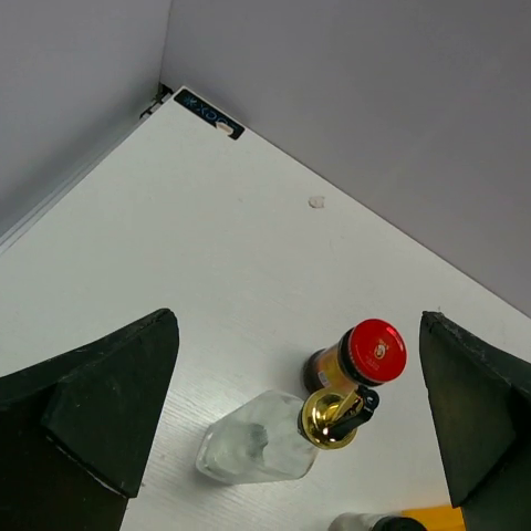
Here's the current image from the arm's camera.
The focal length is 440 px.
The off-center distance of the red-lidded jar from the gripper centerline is 6cm to the right.
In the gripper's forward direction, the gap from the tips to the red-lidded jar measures 13cm.
